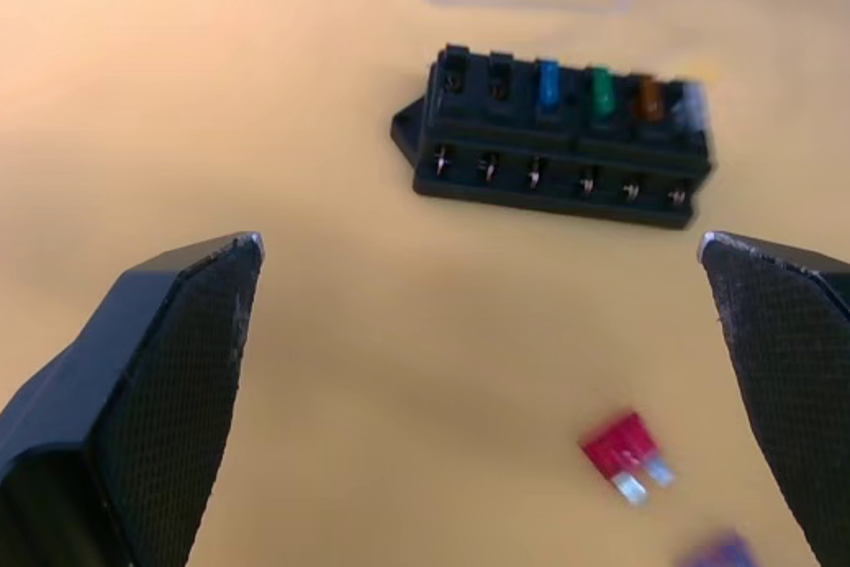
Picture the camera frozen in place: which way must the teal fuse at pixel <605, 102> move to reach the horizontal centre of the image? Answer: left
At a 9 centimeters opening, is the black fuse box at pixel <539, 135> narrow enough for the gripper fingers? True or false? Answer: True.
